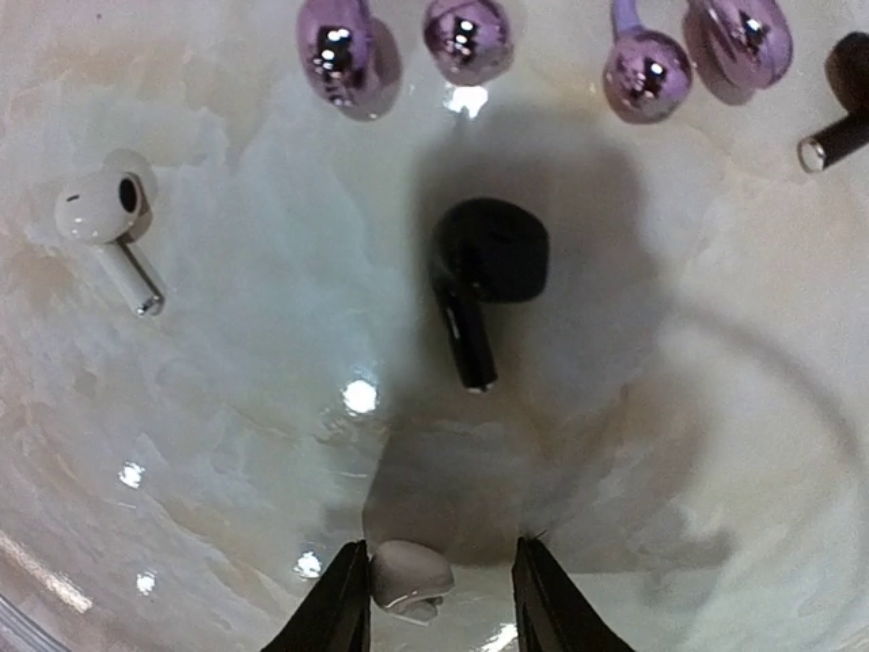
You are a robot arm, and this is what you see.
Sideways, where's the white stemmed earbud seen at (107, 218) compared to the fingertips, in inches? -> left by 2.5
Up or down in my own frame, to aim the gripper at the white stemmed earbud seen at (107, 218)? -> up
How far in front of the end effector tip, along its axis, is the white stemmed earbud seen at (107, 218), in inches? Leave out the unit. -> 0.4
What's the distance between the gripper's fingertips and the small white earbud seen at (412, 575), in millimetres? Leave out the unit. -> 7
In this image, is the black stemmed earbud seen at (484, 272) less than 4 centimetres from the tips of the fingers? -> no
